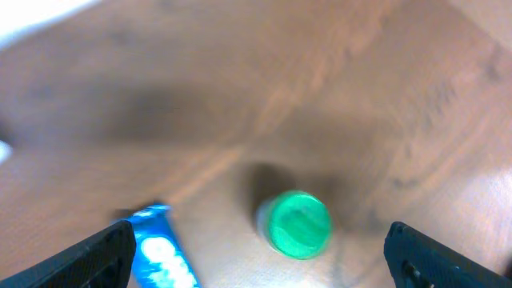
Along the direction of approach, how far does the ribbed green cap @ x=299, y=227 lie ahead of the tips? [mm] 135 mm from the fingertips.
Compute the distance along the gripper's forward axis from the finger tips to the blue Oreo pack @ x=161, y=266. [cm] About 13.3 cm along the axis.
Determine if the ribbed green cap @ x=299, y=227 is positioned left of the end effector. no
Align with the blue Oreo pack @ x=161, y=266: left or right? For the blue Oreo pack @ x=161, y=266, it's left.
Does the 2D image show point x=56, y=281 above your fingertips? No.
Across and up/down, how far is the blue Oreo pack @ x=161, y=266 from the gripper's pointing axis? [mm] To line the gripper up with the blue Oreo pack @ x=161, y=266 in its own frame, it should move 110 mm to the left and 184 mm down.
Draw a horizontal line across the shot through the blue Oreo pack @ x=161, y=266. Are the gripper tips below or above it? The gripper tips appear above the blue Oreo pack @ x=161, y=266 in the shot.
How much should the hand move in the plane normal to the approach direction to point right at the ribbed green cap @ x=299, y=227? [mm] Move 44 mm to the right and 125 mm down.
